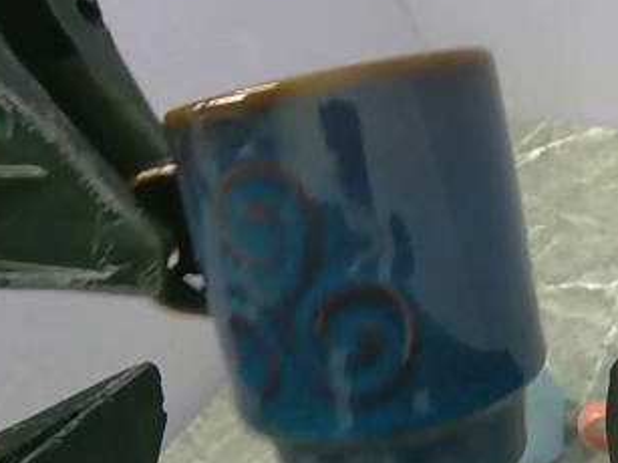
Question: 900 mm — is the point at [83, 351] closer than that to the camera?
Answer: yep

Question: Does the point at [349, 93] fall at a range of less than 200 mm from the camera?
Answer: yep

Question: How far does the point at [83, 351] sit from the point at [186, 75] in mm?
Answer: 259

